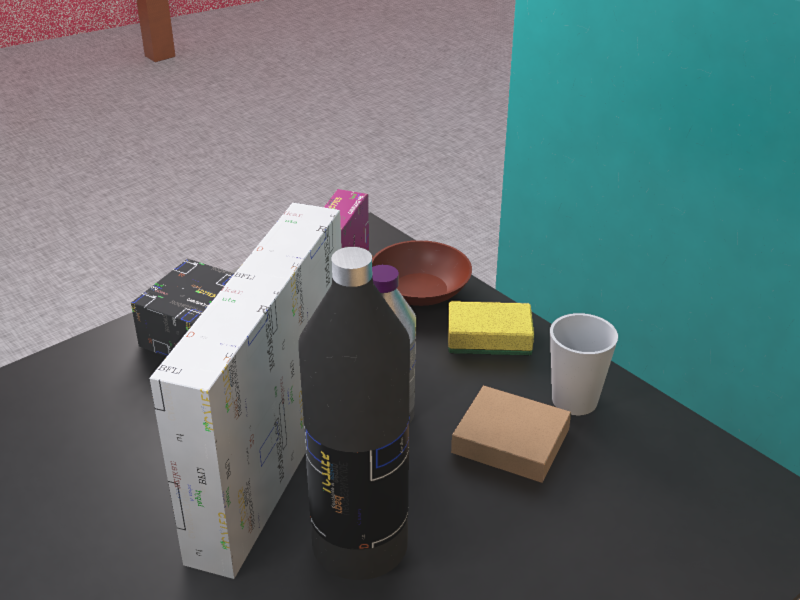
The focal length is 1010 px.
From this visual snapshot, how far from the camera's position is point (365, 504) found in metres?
0.841

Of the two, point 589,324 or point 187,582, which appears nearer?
point 187,582

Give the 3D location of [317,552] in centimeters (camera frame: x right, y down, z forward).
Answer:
(-7.4, 22.6, 90.4)

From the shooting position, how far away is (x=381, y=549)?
34.63 inches

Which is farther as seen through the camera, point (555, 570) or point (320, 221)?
point (320, 221)

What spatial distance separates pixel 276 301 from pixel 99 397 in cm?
32.9

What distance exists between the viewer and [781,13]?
1133mm

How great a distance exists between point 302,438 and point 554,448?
0.251 metres

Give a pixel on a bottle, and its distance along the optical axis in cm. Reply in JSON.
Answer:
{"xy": [356, 423], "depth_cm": 78.8}

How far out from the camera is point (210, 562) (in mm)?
892

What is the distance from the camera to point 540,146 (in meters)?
1.511

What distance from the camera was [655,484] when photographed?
0.991 m

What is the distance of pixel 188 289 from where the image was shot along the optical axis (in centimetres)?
115.1

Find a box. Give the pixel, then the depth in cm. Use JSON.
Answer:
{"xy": [243, 392], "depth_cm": 83.7}

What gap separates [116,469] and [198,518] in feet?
0.598

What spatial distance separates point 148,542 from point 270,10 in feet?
12.448

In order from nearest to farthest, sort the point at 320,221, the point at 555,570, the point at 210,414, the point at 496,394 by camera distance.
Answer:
the point at 210,414, the point at 555,570, the point at 320,221, the point at 496,394

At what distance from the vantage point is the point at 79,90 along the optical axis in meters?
3.705

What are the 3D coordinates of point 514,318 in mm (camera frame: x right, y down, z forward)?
(132, 21, 1162)
